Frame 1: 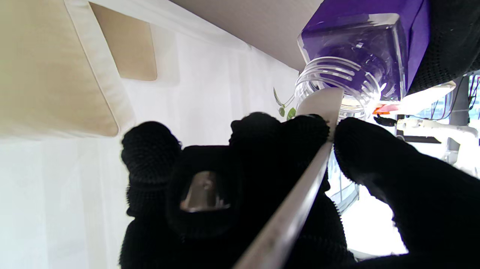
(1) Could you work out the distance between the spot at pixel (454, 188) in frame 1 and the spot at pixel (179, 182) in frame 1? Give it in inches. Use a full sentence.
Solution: Measured point to point, the spot at pixel (454, 188) in frame 1 and the spot at pixel (179, 182) in frame 1 are 2.9 inches apart.
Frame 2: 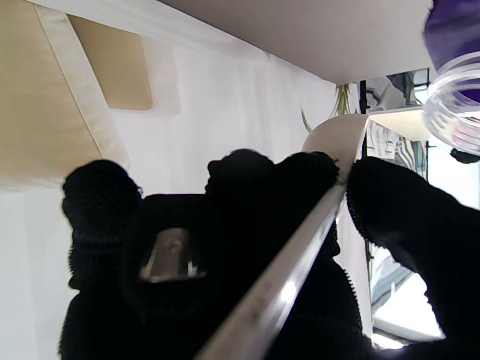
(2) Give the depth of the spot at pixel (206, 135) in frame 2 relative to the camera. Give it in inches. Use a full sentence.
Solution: The spot at pixel (206, 135) in frame 2 lies at roughly 18.1 inches from the camera.
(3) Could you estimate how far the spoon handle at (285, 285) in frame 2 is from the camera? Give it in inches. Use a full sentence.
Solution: The range from the camera to the spoon handle at (285, 285) in frame 2 is 2.2 inches.
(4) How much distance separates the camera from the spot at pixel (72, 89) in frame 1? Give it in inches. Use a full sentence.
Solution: The z-distance from the camera to the spot at pixel (72, 89) in frame 1 is 11.0 inches.
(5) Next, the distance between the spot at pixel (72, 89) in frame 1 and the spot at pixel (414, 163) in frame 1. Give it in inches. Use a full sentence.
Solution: The spot at pixel (72, 89) in frame 1 and the spot at pixel (414, 163) in frame 1 sit about 14.5 inches from each other.
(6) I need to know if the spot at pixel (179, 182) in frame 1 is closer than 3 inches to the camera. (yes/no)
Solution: yes
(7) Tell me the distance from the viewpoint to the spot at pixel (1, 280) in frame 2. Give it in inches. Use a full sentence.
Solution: The distance between the lens and the spot at pixel (1, 280) in frame 2 is 9.4 inches.
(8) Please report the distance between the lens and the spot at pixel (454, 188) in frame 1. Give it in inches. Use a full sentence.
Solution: The camera depth at the spot at pixel (454, 188) in frame 1 is 2.1 inches.
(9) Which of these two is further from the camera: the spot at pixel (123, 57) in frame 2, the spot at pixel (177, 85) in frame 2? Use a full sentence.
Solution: Comparing how far the spot at pixel (123, 57) in frame 2 and the spot at pixel (177, 85) in frame 2 are from the camera, the farther is the spot at pixel (177, 85) in frame 2.
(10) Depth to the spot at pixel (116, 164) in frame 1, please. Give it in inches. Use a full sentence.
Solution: The spot at pixel (116, 164) in frame 1 appears at a camera distance of 12.2 inches.
